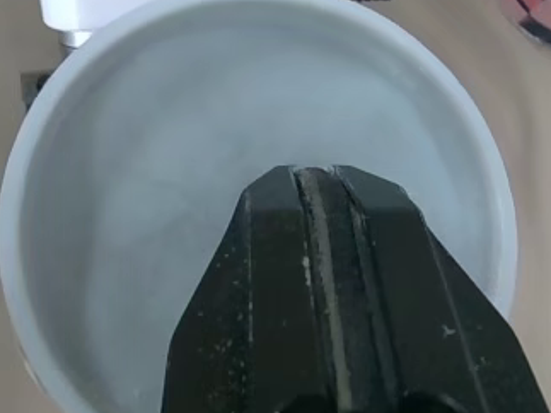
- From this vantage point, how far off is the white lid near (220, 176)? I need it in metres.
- Close to 0.104 metres.
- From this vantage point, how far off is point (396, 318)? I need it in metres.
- Close to 0.063 metres.
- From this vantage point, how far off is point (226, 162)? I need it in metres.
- Close to 0.105 metres.
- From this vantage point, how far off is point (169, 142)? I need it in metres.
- Close to 0.103 metres.
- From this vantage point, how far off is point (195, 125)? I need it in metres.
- Close to 0.104 metres.
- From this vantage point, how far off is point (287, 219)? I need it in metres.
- Close to 0.071 metres.
